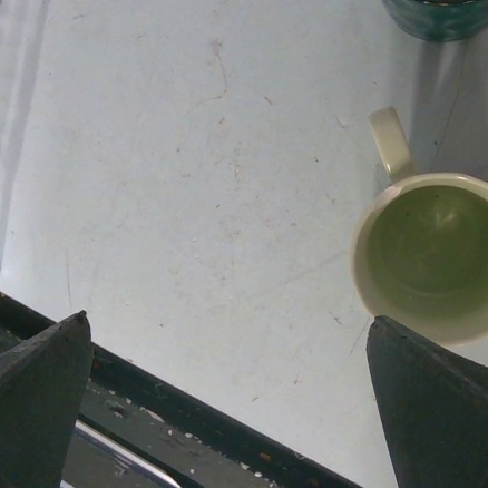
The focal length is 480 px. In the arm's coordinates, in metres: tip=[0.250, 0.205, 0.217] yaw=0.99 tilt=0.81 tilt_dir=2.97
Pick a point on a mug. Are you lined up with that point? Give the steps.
Mug: pixel (443, 256)
Spot straight below the gripper: (341, 247)
Error right in the picture ≈ 0.067 m
Error up in the picture ≈ -0.002 m
Picture right, in the arm's axes = (cos(yaw), sin(yaw)) = (cos(0.99), sin(0.99)) = (0.549, 0.836)
Picture up, in the arm's axes = (-sin(yaw), cos(yaw)) = (-0.836, 0.549)
Move = error right × picture right + error up × picture up = 0.067 × (0.549, 0.836) + (-0.002) × (-0.836, 0.549) = (0.038, 0.055) m
Goal = tip + move = (0.250, 0.205) + (0.038, 0.055) = (0.288, 0.260) m
Distance to move = √(0.038² + 0.055²) = 0.067 m
Lined up (within 0.02 m)? 0.067 ≥ 0.02, so no
